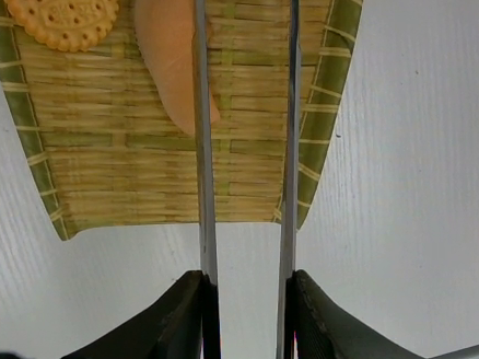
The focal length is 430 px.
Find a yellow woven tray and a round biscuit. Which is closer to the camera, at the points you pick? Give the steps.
Yellow woven tray: at (162, 183), depth ≈ 21.9 cm
Round biscuit: at (61, 1), depth ≈ 17.9 cm
Compare the depths: 17.9 < 21.9
Closer to the camera: round biscuit
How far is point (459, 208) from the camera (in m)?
0.280
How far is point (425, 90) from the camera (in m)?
0.249
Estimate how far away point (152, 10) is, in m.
0.196
